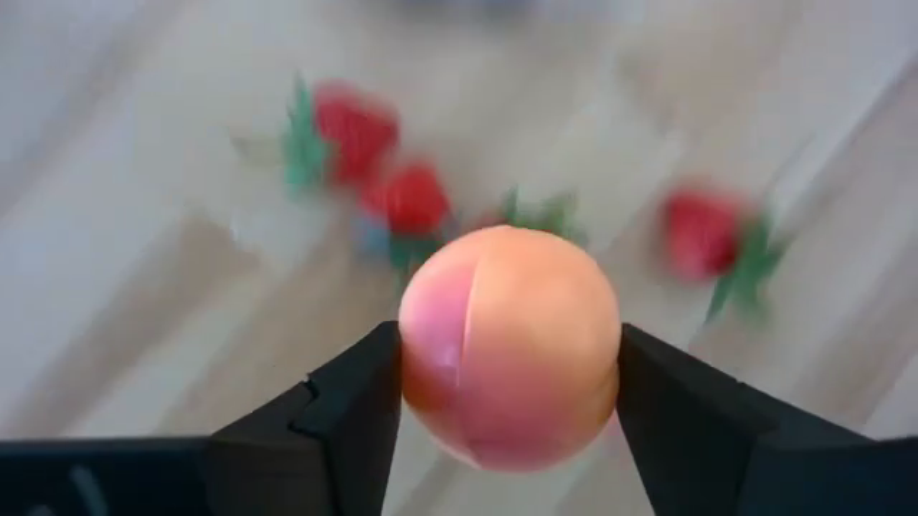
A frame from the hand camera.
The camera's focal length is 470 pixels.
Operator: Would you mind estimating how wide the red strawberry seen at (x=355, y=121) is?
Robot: 2.9 cm
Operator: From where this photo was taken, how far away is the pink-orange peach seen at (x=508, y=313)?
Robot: 9.6 cm
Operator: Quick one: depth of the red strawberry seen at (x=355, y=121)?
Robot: 16.7 cm
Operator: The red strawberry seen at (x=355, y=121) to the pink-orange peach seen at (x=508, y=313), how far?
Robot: 10.5 cm
